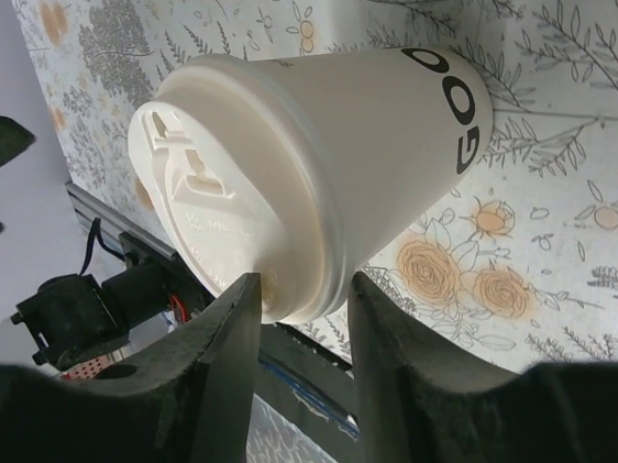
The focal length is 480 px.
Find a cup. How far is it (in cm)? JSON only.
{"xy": [297, 153], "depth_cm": 12.0}
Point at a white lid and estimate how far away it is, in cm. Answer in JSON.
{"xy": [239, 222], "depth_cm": 13.6}
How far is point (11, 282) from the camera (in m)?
0.731
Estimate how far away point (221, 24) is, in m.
0.306
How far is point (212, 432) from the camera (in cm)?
7.2
